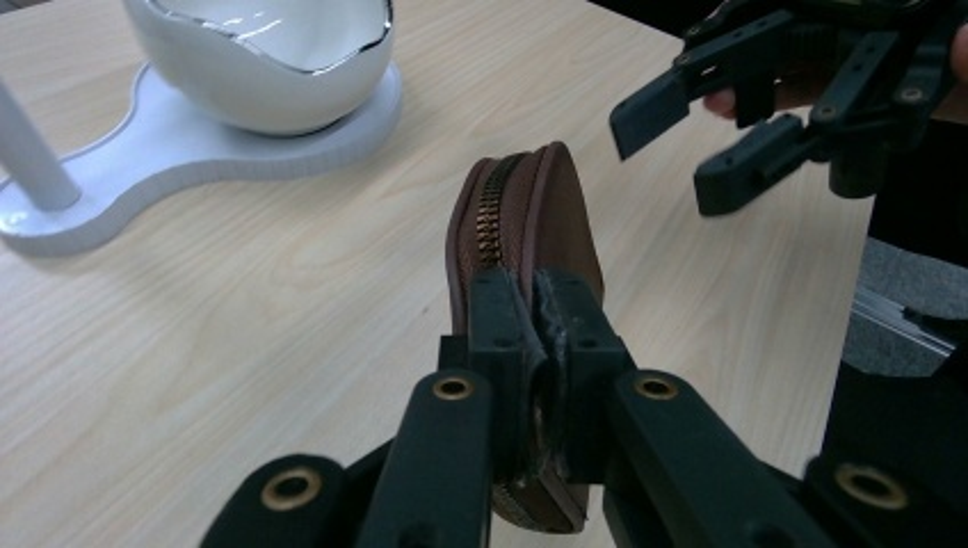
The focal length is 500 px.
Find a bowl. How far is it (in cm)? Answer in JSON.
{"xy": [277, 62], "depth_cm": 23.7}
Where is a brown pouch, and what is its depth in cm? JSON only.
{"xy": [519, 231], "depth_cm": 13.3}
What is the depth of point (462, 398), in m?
0.068
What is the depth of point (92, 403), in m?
0.200
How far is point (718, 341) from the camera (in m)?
0.261
